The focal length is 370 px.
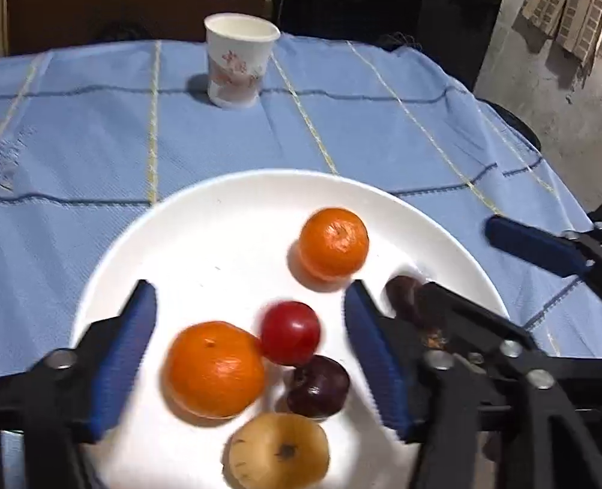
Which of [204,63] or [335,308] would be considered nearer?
[335,308]

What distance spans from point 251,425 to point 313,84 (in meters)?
0.393

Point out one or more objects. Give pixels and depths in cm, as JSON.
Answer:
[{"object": "white plate", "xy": [218, 226], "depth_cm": 23.0}, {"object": "red plum", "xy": [290, 333], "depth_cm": 15.5}, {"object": "paper cup", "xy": [239, 60], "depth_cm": 30.9}, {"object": "dark plum", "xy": [317, 386], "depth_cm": 16.7}, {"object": "tan fruit", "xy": [276, 454], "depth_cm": 13.4}]

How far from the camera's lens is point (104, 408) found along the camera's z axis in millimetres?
68

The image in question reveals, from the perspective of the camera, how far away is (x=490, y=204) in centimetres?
34.4

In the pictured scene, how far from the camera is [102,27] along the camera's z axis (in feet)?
2.763

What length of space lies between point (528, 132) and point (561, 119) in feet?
0.560

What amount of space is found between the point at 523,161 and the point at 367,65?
0.887 ft

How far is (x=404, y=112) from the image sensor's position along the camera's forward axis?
44.2 centimetres

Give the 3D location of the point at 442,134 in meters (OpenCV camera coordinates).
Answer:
(0.181, -0.132, 0.428)

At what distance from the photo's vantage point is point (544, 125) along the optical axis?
1282 millimetres

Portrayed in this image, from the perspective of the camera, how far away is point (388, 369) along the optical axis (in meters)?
0.087

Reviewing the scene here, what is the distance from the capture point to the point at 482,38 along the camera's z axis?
1.317 meters

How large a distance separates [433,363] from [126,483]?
12.8cm

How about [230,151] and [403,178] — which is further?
[403,178]

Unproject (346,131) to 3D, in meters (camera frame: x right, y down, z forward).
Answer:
(0.049, -0.118, 0.376)

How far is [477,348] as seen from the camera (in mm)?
116

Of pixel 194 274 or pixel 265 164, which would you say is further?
pixel 265 164
